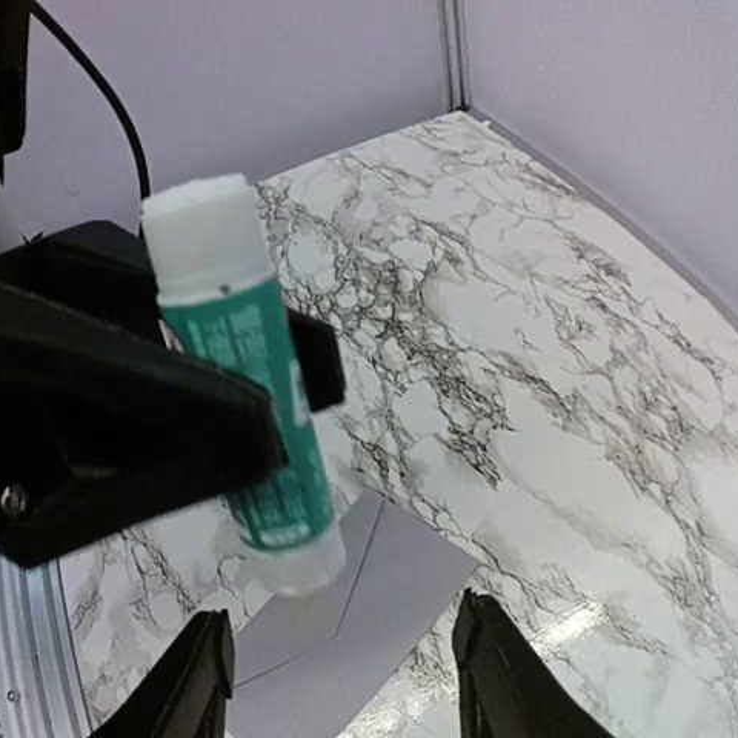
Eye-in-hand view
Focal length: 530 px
Prompt: In standard image coordinates, is the x value of the tube greater than half the image width?
Response: no

Prompt: Exchanging the tube with the envelope, does the tube travel toward the image's left or right side?
Response: right

